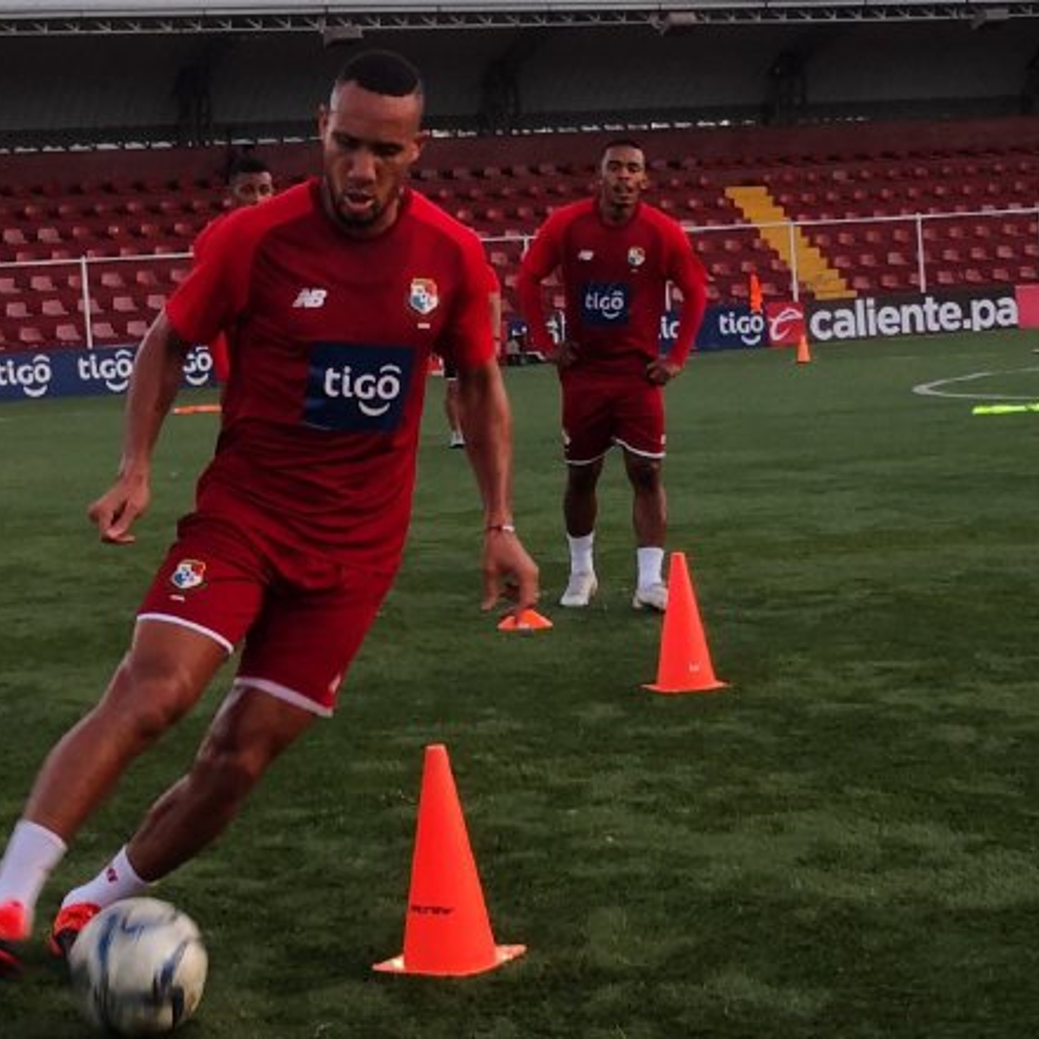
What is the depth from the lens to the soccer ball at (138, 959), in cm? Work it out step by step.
Edge pixels: (138, 897), (138, 1038)
Real span across the line of sight ≈ 29.4 cm
Span in the image = 1038 - 897 = 141 px
Focal length ≈ 2350 px
Depth = focal length × real span / span in the image = 2350 × 29.4 / 141 = 490.0 cm
